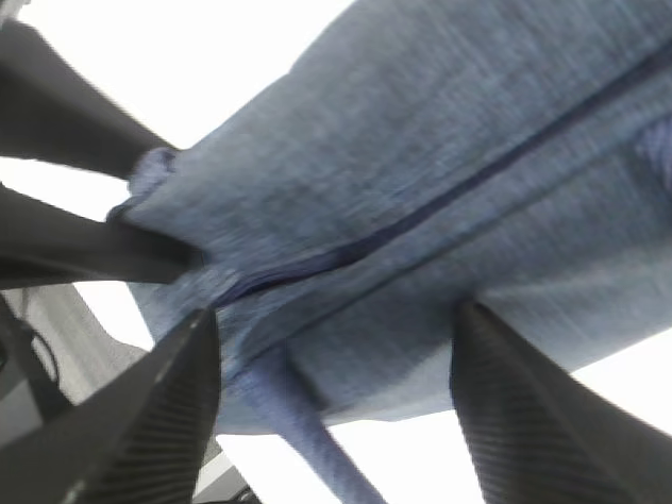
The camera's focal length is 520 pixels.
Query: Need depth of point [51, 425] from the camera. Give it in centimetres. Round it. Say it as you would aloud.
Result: eight centimetres
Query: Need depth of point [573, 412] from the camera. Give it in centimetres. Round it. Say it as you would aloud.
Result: eight centimetres
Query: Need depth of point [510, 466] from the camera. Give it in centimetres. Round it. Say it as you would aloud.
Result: nine centimetres
